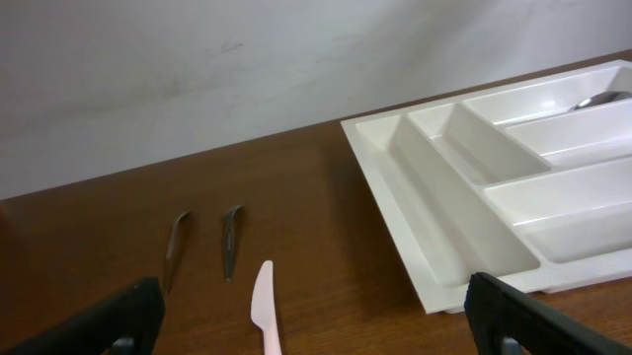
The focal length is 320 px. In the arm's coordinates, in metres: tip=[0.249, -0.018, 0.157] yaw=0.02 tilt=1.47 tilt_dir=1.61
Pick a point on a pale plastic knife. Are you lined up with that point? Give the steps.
Pale plastic knife: at (262, 307)
Going straight down, the gripper lands: below the image
Offset right in the image ≈ -0.081 m
Offset up in the image ≈ 0.122 m
Image right, in the arm's axes = (cos(yaw), sin(yaw)) = (cos(0.02), sin(0.02)) = (1.000, 0.020)
Image up, in the arm's axes = (-sin(yaw), cos(yaw)) = (-0.020, 1.000)
Move = offset right × image right + offset up × image up = -0.081 × (1.000, 0.020) + 0.122 × (-0.020, 1.000) = (-0.083, 0.120) m
Goal = tip + move = (0.249, -0.018) + (-0.083, 0.120) = (0.166, 0.102) m
Distance to move = √((-0.083)² + 0.120²) = 0.146 m
Lined up (within 0.02 m)? 0.146 ≥ 0.02, so no
